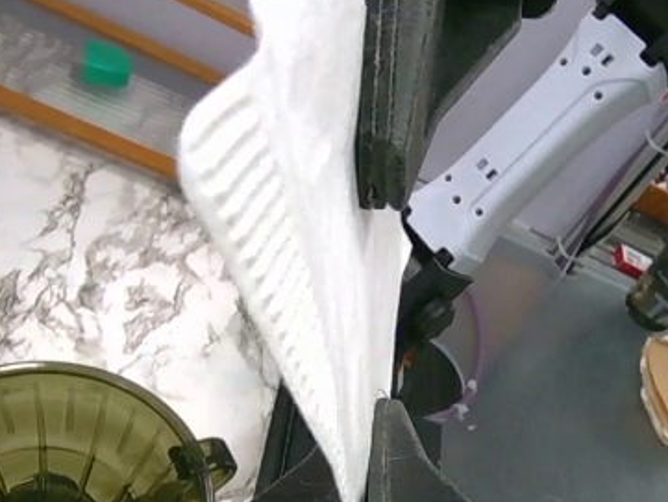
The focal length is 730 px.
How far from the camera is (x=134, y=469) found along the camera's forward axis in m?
0.28

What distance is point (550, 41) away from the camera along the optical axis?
755mm

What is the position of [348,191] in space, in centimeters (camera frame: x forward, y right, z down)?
(10.8, 0.2, -0.8)

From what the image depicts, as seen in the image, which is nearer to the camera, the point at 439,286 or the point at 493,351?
the point at 439,286

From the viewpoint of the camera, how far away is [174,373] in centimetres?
54.7

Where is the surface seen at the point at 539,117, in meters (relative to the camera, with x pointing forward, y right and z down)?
(0.490, 0.139, -0.090)

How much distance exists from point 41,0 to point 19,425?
0.62 m

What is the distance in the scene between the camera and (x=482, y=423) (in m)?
0.63

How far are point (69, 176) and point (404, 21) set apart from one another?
22.93 inches

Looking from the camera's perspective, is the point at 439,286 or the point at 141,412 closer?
the point at 141,412

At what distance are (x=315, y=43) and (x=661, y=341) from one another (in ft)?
2.68

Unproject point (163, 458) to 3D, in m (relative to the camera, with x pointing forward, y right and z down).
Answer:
(0.276, -0.064, 0.079)

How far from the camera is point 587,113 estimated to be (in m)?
0.47

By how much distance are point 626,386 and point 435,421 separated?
0.899 feet

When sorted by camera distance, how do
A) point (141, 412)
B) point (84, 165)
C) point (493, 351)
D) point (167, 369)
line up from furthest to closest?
point (493, 351), point (84, 165), point (167, 369), point (141, 412)

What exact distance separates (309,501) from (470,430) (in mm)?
558

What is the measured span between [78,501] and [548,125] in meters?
0.36

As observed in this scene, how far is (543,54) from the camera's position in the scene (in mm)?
764

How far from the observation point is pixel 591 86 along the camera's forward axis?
47.4cm

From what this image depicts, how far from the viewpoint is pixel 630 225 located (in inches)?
40.28

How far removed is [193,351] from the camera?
22.31 inches

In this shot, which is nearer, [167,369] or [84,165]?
[167,369]

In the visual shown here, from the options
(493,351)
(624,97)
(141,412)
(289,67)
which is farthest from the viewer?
(493,351)
